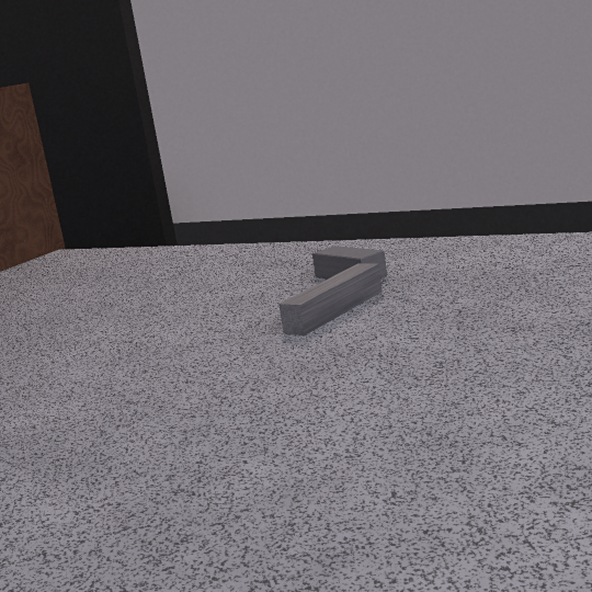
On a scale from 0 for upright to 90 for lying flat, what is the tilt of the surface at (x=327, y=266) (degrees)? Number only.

0

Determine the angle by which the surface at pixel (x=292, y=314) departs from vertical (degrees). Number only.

0

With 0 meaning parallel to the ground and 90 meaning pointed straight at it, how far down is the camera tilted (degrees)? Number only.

15

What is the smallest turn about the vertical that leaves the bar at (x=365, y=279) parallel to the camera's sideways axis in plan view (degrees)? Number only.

54

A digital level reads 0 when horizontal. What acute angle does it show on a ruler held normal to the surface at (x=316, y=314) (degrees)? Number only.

0

